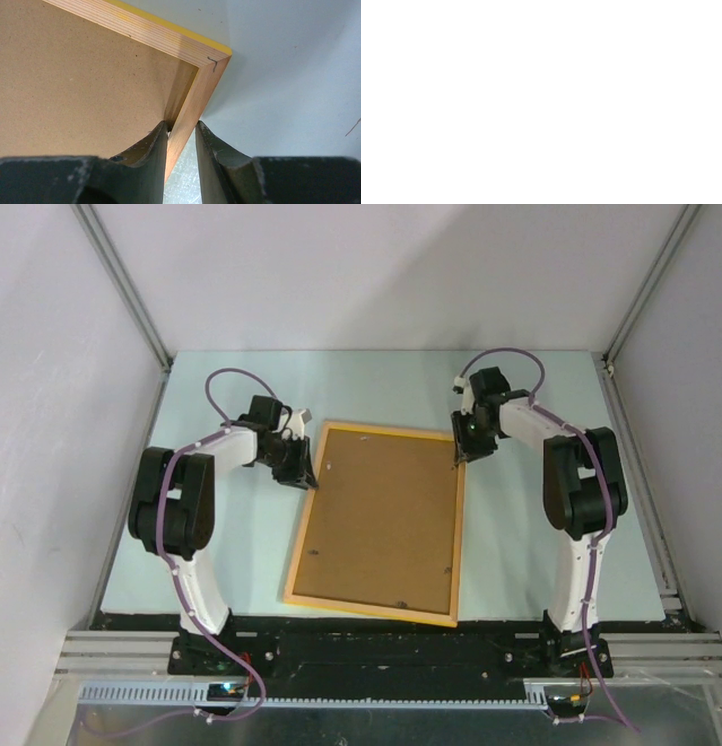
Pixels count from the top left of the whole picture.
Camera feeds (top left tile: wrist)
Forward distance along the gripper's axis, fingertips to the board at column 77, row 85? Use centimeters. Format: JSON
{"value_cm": 2.7}
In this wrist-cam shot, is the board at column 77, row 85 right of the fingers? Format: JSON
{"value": false}
